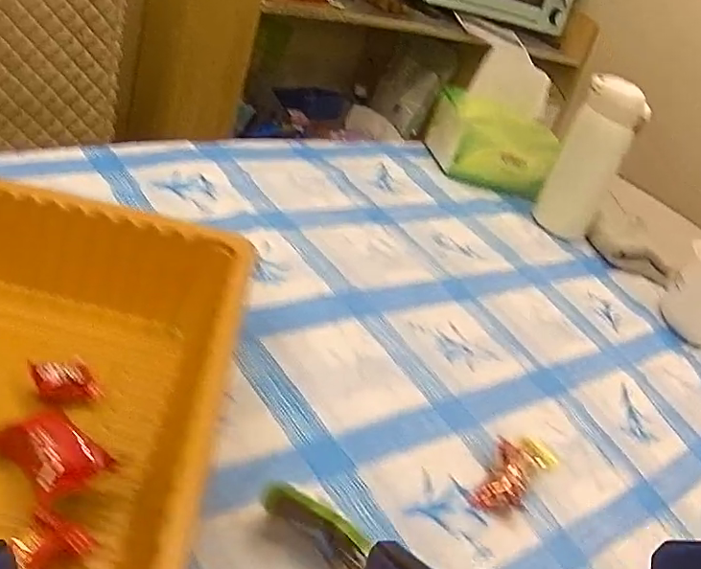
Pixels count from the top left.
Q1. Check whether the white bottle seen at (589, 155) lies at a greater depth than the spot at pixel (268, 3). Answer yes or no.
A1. no

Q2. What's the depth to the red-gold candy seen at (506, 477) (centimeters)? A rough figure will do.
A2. The camera is 42 centimeters from the red-gold candy seen at (506, 477).

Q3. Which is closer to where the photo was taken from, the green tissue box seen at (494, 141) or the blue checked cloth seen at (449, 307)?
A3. The blue checked cloth is closest.

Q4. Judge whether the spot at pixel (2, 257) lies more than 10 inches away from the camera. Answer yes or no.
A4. yes

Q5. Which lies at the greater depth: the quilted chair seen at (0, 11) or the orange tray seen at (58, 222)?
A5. The quilted chair lies farther out.

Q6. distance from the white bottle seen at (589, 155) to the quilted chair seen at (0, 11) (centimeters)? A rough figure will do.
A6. Best guess: 90 centimeters.

